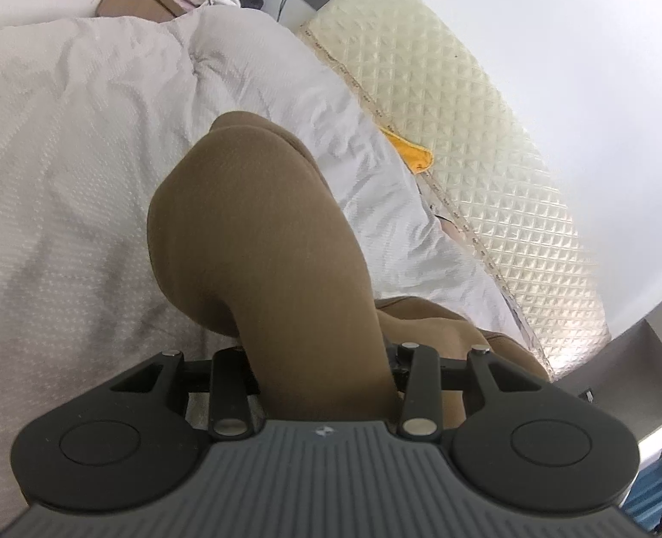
which nearer pixel column 415, row 23 vs pixel column 68, row 246 ... pixel column 68, row 246
which nearer pixel column 546, row 291 vs pixel column 74, row 321 ... pixel column 74, row 321
which nearer pixel column 480, row 204 vs pixel column 551, row 326 ... pixel column 480, row 204
